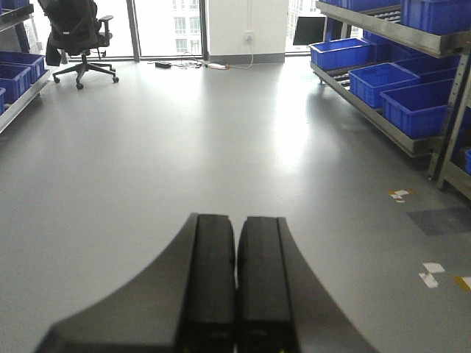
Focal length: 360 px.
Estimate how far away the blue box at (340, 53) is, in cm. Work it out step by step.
True size ≈ 50.1 cm
Edges: (311, 58), (371, 48)
Apparent size = √((371 - 311)² + (58 - 48)²) = 61 px
Depth = focal length · true size / apparent size = 360 · 50.1 / 61 = 295.7 cm
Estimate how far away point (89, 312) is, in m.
0.07
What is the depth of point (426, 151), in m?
1.91
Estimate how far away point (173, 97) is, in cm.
320.6
